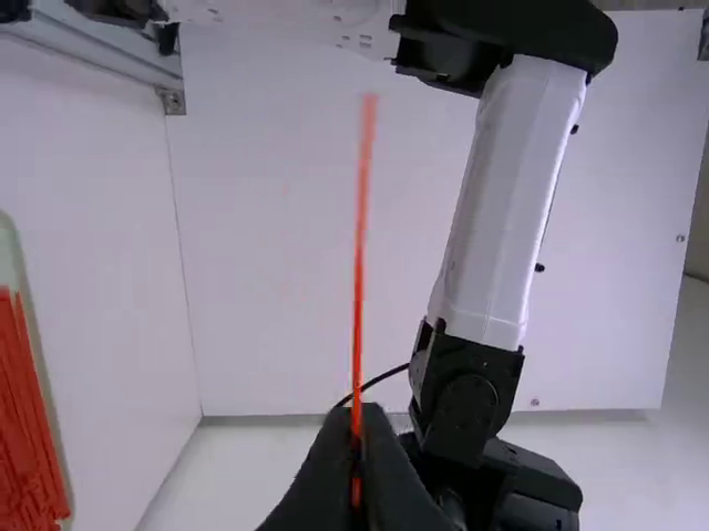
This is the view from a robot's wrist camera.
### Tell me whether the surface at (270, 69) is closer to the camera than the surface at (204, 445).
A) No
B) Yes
B

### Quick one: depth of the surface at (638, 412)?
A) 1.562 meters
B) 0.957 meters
B

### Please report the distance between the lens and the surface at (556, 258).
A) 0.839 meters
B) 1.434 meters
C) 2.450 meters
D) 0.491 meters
A

